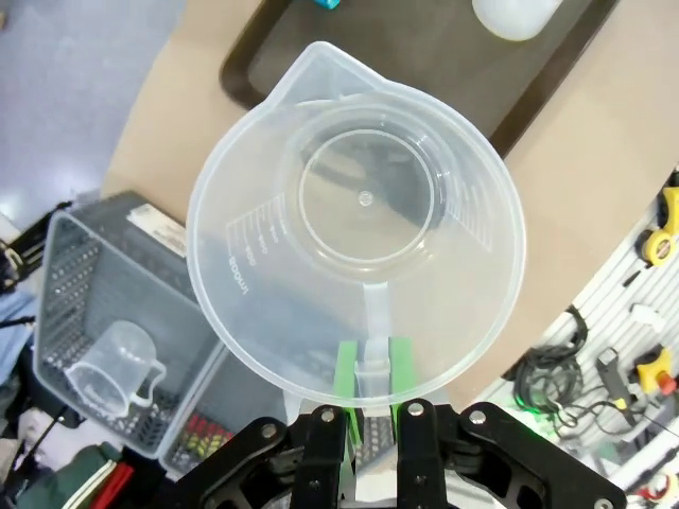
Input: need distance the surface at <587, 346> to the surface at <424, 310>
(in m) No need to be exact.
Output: 0.68m
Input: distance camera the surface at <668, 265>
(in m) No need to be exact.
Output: 0.55m
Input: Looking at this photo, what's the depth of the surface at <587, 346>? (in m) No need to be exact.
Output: 0.64m
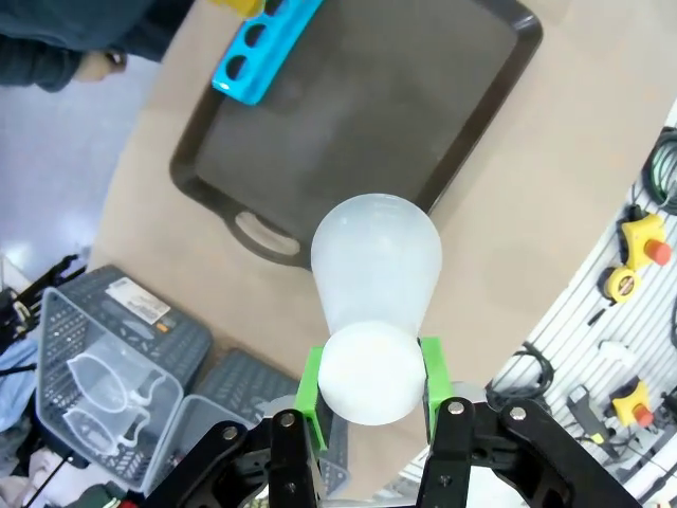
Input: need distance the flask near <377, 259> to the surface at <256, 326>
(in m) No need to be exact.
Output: 0.36m
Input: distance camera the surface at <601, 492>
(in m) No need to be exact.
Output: 0.06m
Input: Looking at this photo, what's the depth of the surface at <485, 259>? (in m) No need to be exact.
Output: 0.45m
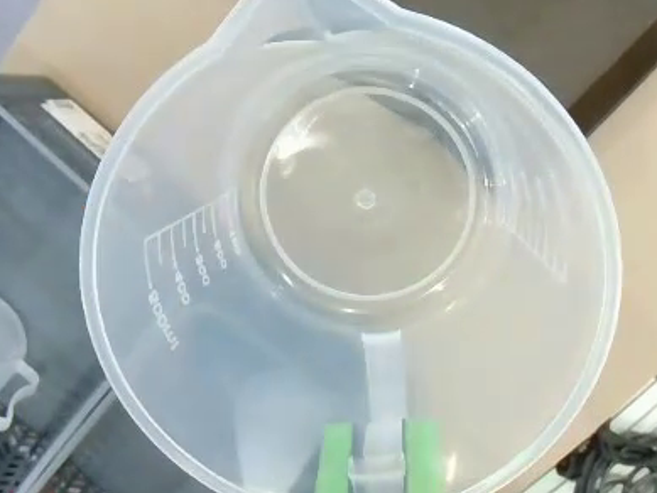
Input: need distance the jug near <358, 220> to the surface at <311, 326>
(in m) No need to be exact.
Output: 0.04m
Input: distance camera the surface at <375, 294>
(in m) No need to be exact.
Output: 0.20m
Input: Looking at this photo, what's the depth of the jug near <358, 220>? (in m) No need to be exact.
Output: 0.20m
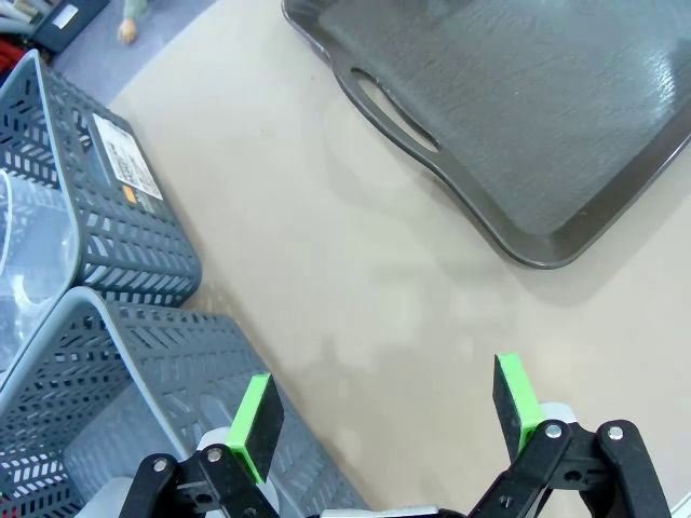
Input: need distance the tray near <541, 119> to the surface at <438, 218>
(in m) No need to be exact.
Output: 0.10m
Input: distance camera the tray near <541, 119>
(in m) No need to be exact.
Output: 0.23m
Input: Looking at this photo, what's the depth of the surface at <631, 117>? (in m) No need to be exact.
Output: 0.21m
